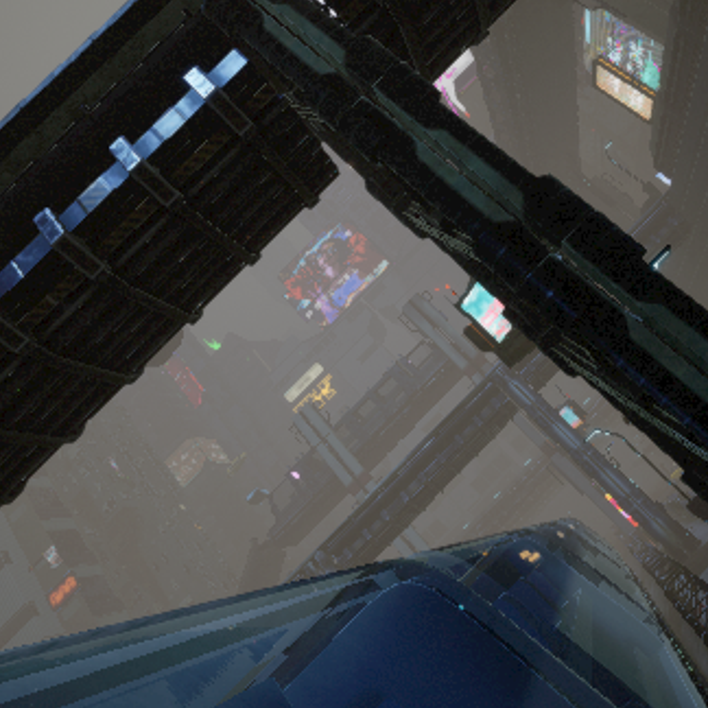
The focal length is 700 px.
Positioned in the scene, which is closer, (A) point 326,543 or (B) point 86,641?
(A) point 326,543

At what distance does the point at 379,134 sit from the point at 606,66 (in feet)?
97.8

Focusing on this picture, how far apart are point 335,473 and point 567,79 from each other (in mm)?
37636

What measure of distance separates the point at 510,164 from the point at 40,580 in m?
80.0

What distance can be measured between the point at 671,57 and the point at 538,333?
22.3m

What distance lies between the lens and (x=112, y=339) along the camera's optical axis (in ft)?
33.8

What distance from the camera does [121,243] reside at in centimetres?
934

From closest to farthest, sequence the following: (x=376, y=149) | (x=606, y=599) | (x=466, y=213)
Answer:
1. (x=466, y=213)
2. (x=376, y=149)
3. (x=606, y=599)

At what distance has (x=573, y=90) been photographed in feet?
149

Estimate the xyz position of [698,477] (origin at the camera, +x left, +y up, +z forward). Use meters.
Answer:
(-4.10, -1.39, 8.47)

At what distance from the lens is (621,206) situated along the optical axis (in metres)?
53.5

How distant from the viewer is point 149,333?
10700mm

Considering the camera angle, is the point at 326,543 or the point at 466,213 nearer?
the point at 466,213

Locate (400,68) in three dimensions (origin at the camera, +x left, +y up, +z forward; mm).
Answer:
(-561, 3427, 7865)

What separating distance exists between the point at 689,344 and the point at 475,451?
31.8m

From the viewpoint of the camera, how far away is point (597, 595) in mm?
12101

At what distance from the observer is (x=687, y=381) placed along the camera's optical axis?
635cm

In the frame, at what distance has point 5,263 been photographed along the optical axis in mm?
9445

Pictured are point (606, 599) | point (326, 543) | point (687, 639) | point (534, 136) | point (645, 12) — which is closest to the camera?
point (606, 599)

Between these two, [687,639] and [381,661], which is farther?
[687,639]

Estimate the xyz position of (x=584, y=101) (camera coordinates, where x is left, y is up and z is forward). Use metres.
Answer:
(-24.28, 26.79, 69.16)

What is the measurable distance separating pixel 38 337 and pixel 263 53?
476cm

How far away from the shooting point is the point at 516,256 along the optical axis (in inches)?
275
